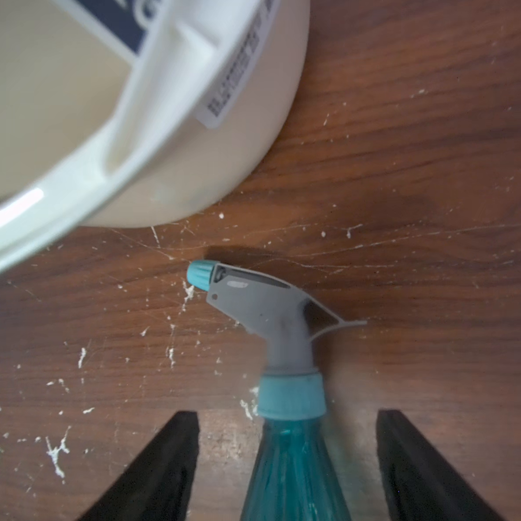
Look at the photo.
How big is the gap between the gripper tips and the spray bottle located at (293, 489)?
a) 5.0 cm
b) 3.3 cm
a

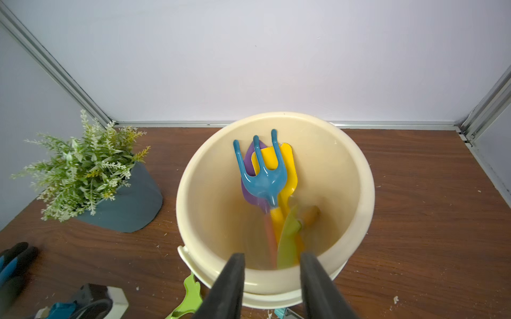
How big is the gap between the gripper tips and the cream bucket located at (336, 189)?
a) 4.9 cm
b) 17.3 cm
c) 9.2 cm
b

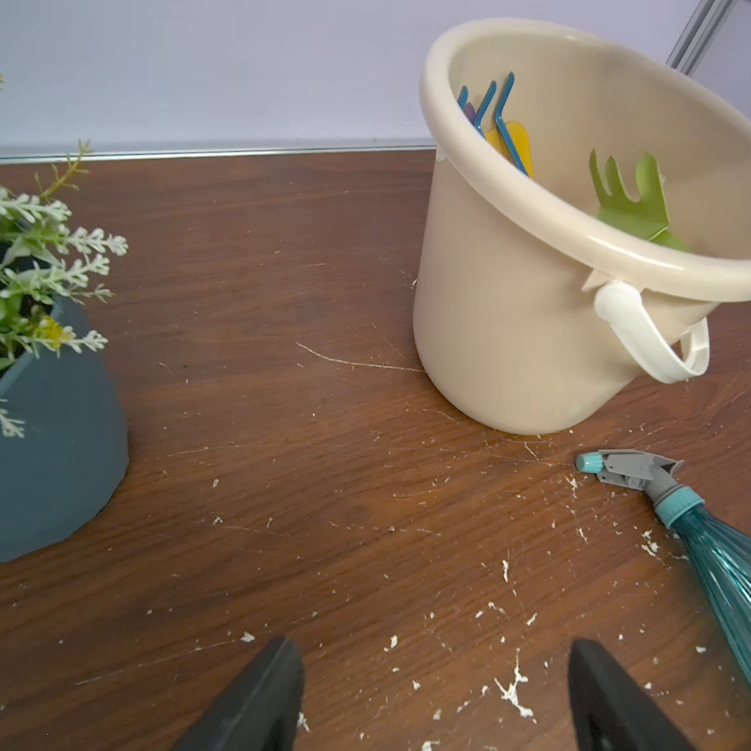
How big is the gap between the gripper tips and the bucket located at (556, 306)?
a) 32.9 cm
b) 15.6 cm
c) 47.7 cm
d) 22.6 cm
b

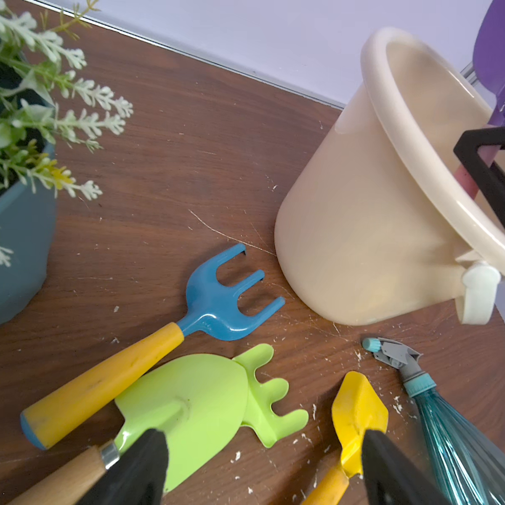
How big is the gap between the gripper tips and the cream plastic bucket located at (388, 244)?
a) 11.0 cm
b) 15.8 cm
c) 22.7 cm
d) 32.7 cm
b

